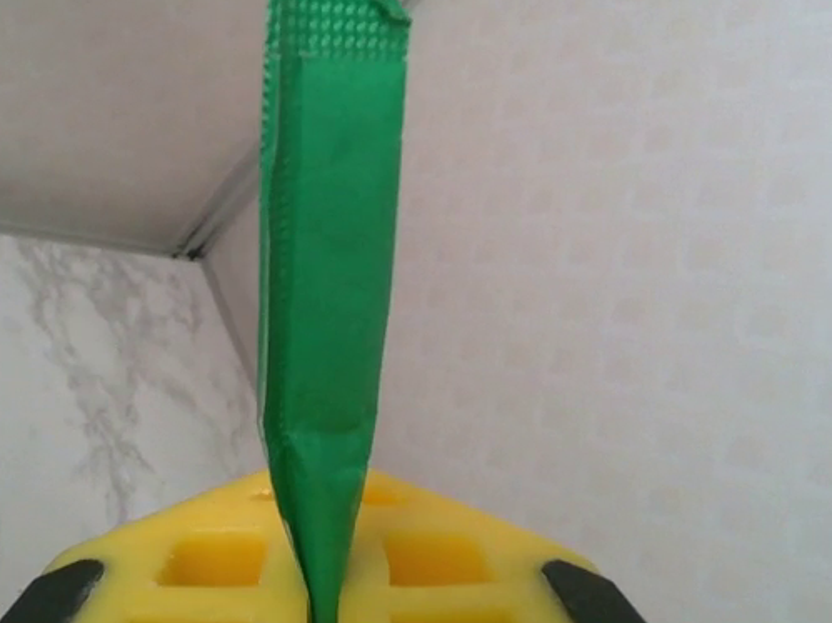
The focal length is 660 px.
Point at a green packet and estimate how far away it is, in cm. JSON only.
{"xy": [339, 25], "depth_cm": 5.4}
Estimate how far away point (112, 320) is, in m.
0.731
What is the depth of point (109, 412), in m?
0.645
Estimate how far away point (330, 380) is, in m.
0.061
